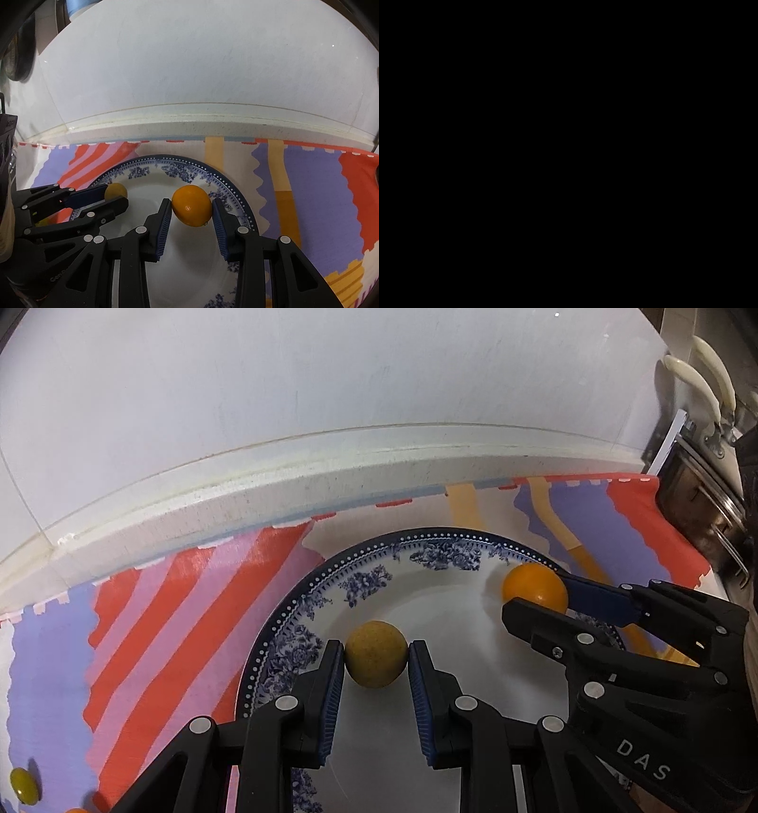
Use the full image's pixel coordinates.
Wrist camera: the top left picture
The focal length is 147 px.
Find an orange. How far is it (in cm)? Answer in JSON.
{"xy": [191, 205], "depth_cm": 10.7}
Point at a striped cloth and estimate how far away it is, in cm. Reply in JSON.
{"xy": [308, 189], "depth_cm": 14.1}
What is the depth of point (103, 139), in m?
0.23
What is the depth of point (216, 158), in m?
0.18
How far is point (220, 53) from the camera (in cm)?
12.6
